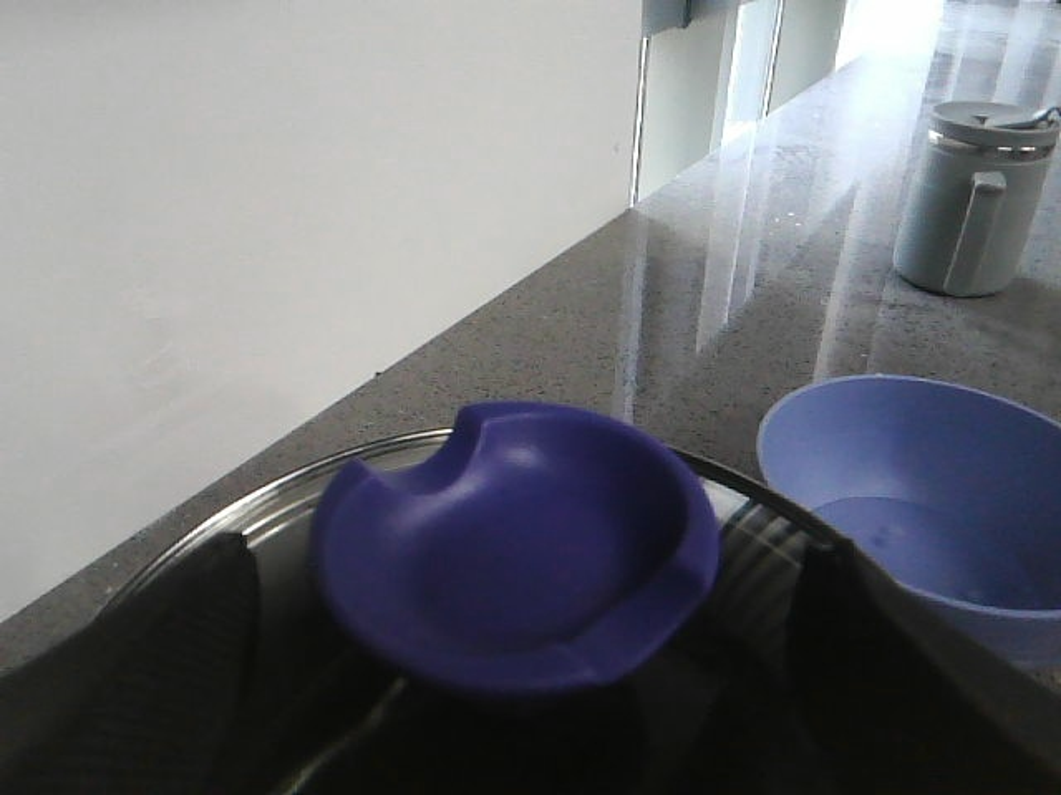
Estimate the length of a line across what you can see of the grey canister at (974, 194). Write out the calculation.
Actual size: about 14.2 cm
Opposite edges: (944, 293), (1001, 105)
Size in pixels = sqrt((1001 - 944)^2 + (293 - 105)^2) = 196 px
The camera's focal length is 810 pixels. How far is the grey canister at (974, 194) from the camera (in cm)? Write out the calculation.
Depth = focal length * actual size / size in pixels = 810 * 14.2 / 196 = 58.7 cm
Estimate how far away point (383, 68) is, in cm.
43.3
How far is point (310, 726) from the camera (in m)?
0.170
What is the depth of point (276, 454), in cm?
43.8
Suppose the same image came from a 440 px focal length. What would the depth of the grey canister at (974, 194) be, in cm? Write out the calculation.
Depth = focal length * actual size / size in pixels = 440 * 14.2 / 196 = 31.9 cm
